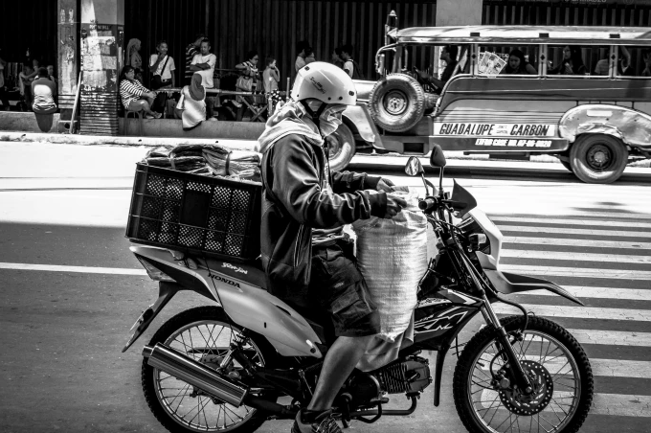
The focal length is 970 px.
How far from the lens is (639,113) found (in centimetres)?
1441

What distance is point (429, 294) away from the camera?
418 cm

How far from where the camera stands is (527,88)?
582 inches

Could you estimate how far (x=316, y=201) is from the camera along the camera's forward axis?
379 cm

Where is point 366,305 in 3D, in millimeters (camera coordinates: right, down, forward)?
(166, 361, 3944)

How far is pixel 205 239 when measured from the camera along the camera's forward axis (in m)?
4.14

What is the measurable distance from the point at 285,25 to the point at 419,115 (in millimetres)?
9201

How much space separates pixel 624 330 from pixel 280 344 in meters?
3.17

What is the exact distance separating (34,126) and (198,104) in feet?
12.3

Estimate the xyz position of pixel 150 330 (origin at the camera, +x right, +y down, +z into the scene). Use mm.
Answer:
(-1091, 709, 6059)

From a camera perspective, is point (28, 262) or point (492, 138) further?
point (492, 138)

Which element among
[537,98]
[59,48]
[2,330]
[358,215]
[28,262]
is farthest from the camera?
[59,48]

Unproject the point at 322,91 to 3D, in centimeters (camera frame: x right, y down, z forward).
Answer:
(-1, -51, 397)

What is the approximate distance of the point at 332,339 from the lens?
161 inches

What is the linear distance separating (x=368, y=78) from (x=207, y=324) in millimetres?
19083

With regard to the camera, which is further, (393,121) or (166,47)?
(166,47)

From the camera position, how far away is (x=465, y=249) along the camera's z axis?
13.5 ft

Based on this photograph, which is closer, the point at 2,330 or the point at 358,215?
the point at 358,215

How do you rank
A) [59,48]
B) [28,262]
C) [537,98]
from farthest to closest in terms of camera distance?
1. [59,48]
2. [537,98]
3. [28,262]

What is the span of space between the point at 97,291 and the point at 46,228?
8.37 ft

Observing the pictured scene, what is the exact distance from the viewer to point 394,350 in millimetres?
4060

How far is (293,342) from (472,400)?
0.85 m

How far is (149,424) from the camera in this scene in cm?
462
